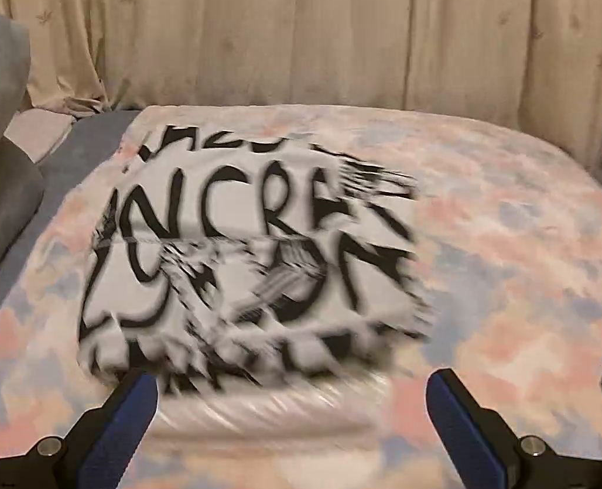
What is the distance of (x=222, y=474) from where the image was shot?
0.23 m

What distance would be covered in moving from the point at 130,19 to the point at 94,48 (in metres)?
0.18

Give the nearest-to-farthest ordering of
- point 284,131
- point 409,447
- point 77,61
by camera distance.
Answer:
point 409,447
point 284,131
point 77,61

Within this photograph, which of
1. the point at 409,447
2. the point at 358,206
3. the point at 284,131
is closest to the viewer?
the point at 409,447

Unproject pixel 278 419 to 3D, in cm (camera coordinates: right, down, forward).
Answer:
(-1.8, 14.2, 27.3)

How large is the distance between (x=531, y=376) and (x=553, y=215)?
0.43 metres

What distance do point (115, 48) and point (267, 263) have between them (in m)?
1.25

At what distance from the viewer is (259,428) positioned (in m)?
0.27

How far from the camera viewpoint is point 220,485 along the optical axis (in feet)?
0.74

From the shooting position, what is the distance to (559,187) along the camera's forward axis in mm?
717

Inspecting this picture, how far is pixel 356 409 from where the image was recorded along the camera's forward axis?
279mm

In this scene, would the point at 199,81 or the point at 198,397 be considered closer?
the point at 198,397

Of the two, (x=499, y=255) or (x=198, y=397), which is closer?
(x=198, y=397)

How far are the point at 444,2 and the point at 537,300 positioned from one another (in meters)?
1.09

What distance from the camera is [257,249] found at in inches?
13.21

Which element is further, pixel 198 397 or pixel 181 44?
pixel 181 44

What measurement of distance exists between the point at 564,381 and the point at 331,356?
0.941 feet

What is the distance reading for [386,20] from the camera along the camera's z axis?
41.32 inches

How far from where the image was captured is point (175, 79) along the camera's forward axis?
1169 millimetres

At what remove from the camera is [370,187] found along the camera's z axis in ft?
1.30

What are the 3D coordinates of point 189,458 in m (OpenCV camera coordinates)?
(-0.087, 0.166, 0.239)

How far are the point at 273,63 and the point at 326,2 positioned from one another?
290 mm

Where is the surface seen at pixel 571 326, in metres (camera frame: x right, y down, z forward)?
(0.367, 0.103, 0.382)
